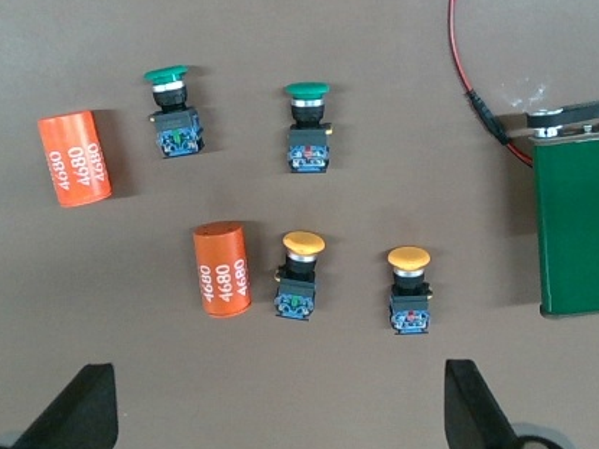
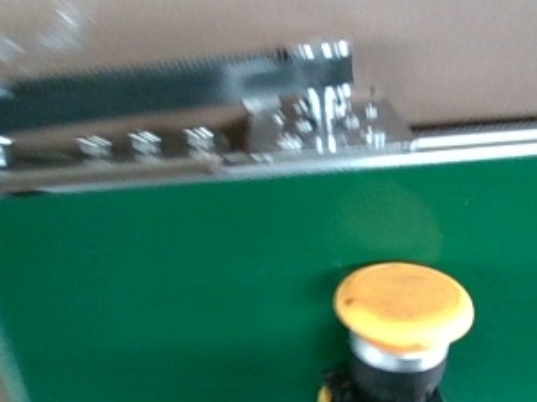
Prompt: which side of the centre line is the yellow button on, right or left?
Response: right

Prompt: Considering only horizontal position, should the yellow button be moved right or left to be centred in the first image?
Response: left

